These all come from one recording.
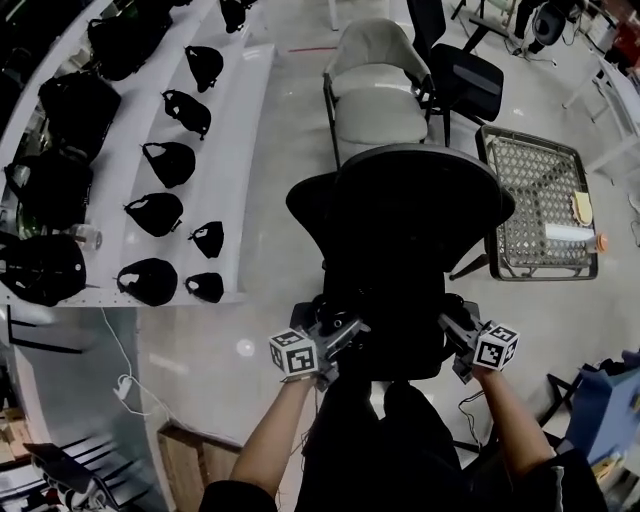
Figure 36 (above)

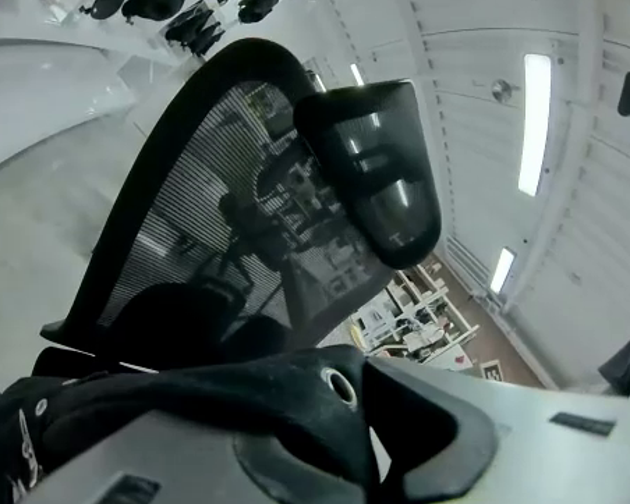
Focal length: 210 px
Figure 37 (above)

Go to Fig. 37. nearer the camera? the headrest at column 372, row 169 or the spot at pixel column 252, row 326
The headrest at column 372, row 169
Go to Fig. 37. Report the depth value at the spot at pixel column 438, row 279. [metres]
4.168 meters
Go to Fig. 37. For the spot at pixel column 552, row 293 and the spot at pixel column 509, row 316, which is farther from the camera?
The spot at pixel column 509, row 316
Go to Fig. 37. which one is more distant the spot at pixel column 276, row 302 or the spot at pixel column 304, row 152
The spot at pixel column 276, row 302
